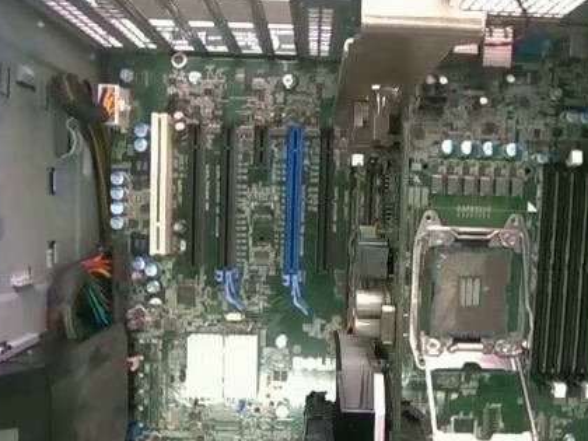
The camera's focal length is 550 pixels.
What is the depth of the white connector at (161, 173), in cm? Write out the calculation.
Real span ≈ 8.6 cm
Edges: (161, 114), (161, 255)
Span in pixels = 255 - 114 = 141 px
Depth = focal length * real span / span in pixels = 550 * 8.6 / 141 = 33.5 cm
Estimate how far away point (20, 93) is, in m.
0.254
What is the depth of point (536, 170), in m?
0.355
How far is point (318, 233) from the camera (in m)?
0.349
